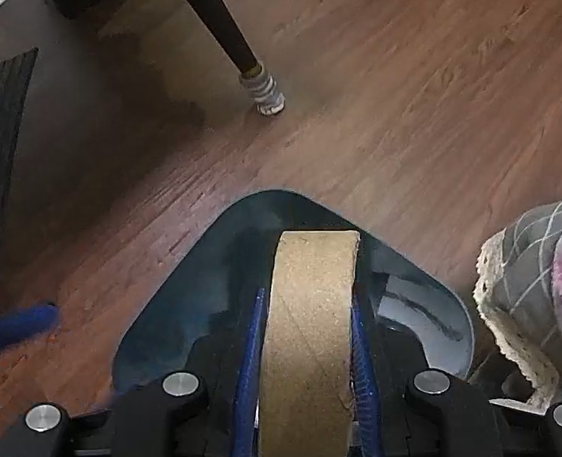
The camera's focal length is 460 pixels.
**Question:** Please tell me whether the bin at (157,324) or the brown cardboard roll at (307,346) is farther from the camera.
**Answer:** My answer is the bin.

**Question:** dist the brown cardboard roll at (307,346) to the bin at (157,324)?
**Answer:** Approximately 28.3 cm.

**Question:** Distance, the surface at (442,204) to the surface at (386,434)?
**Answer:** Approximately 59.3 cm.

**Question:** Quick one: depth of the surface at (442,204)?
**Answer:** Approximately 62.3 cm.

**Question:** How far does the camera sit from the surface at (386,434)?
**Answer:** 7.3 cm or so.

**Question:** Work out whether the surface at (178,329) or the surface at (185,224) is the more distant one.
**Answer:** The surface at (185,224), by depth.

